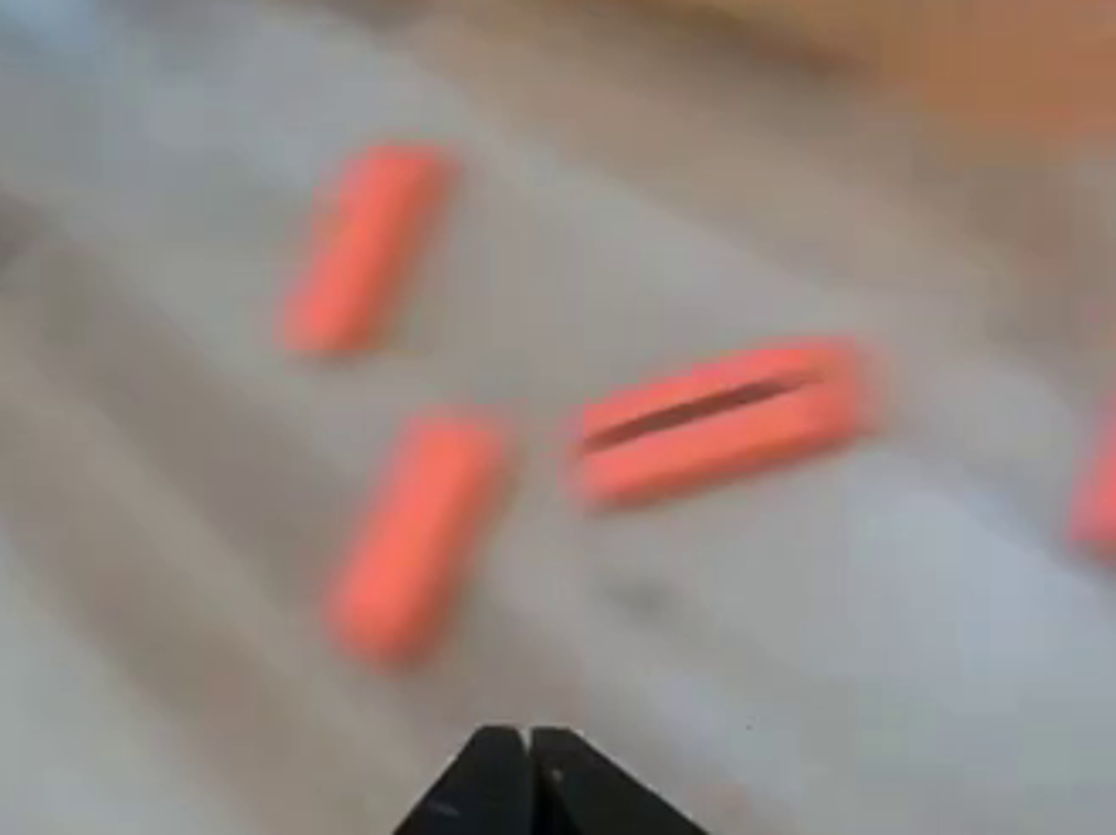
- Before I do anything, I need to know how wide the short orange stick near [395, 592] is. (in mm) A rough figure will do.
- Probably around 26 mm.
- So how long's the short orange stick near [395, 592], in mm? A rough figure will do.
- My estimate is 61 mm.
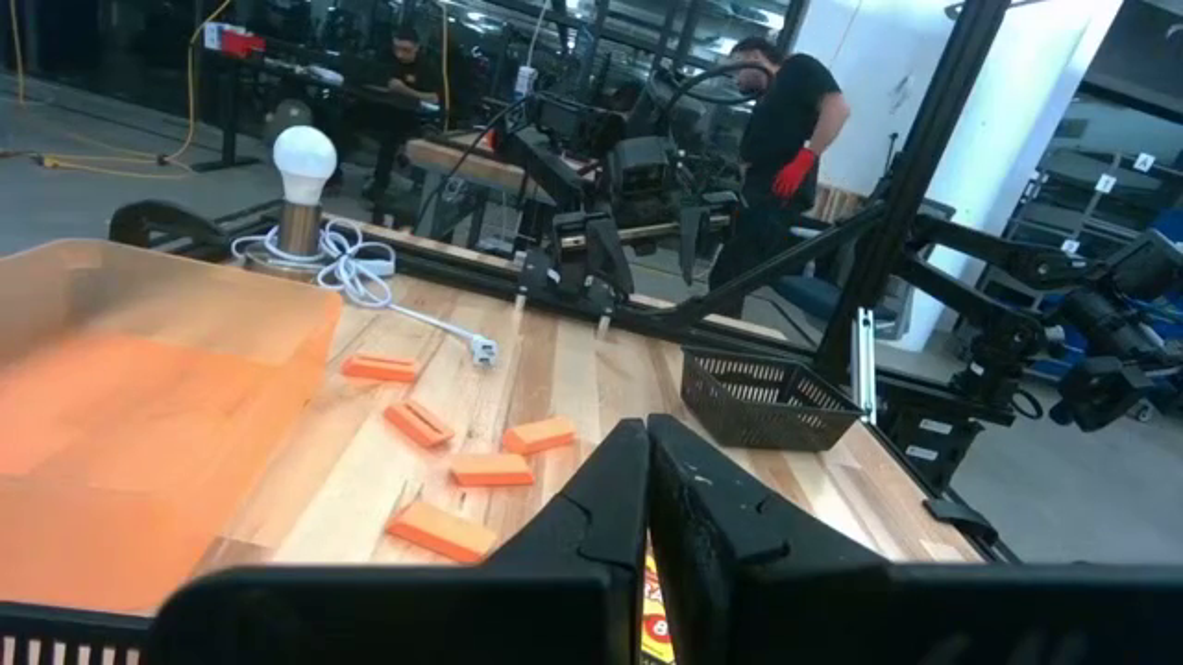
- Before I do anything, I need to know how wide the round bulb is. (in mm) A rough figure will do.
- Probably around 56 mm.
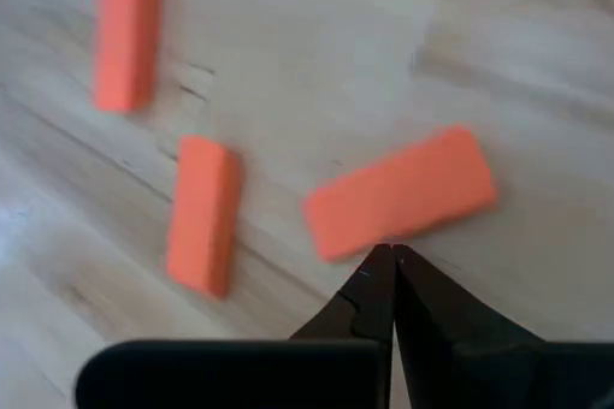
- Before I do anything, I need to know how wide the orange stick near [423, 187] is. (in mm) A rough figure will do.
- Probably around 23 mm.
